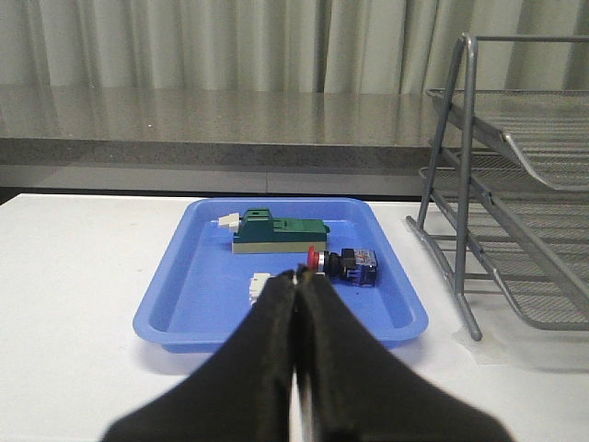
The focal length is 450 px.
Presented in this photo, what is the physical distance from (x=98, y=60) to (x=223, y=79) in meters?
0.341

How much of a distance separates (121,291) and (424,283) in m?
0.338

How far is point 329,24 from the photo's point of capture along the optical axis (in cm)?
121.4

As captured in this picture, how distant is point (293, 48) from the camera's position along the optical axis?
4.089ft

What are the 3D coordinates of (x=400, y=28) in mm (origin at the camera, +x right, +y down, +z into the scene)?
(279, -456, 1200)

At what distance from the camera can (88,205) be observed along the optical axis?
71.5cm

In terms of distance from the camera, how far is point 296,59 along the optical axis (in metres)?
1.250

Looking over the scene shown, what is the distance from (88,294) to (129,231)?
5.96 inches

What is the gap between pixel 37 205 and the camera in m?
0.715

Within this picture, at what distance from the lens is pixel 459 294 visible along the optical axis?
0.464 metres

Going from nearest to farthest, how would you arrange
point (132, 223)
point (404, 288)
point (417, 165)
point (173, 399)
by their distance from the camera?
point (173, 399) < point (404, 288) < point (132, 223) < point (417, 165)

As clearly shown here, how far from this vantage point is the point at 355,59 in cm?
125.8

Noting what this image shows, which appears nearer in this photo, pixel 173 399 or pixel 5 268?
pixel 173 399

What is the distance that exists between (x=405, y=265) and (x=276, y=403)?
1.672 ft

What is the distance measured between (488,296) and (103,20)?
3.830ft

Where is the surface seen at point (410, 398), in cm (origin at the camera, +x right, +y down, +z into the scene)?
(1.6, 2.8, 6.4)

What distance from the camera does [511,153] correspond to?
38.5cm

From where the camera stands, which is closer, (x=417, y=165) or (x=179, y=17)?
(x=417, y=165)

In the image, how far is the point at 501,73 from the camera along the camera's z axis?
1.236 meters

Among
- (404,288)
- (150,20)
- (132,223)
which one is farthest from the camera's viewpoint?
(150,20)

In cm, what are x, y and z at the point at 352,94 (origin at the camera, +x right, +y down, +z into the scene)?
(15.8, -29.2, 124.0)

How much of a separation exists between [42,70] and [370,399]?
145.5 cm

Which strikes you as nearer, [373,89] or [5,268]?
[5,268]
